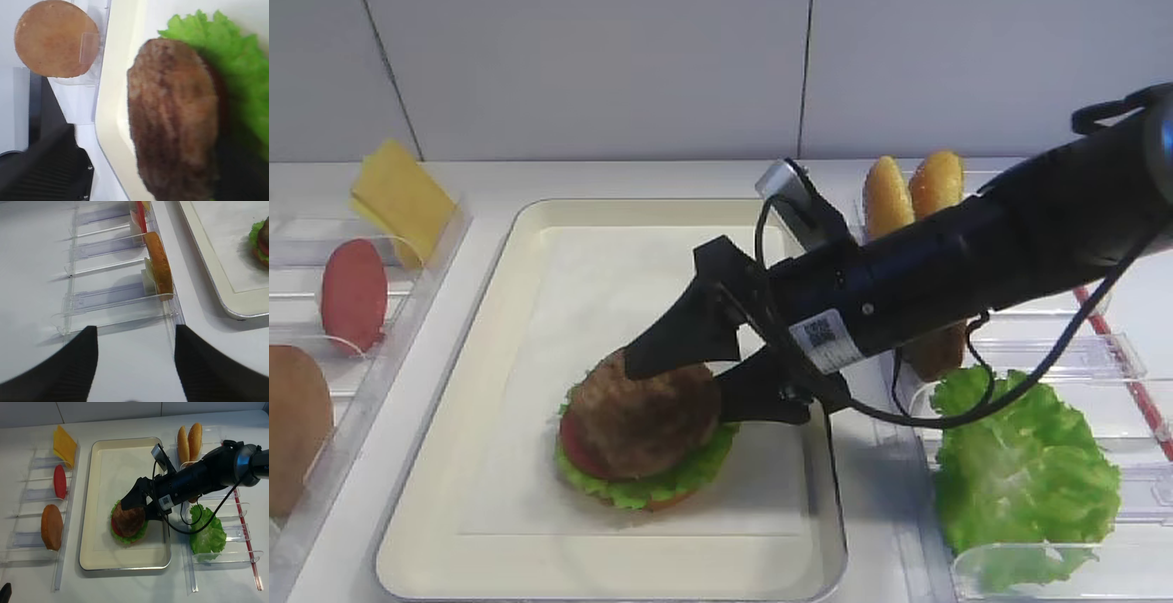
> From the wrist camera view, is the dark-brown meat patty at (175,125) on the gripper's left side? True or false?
False
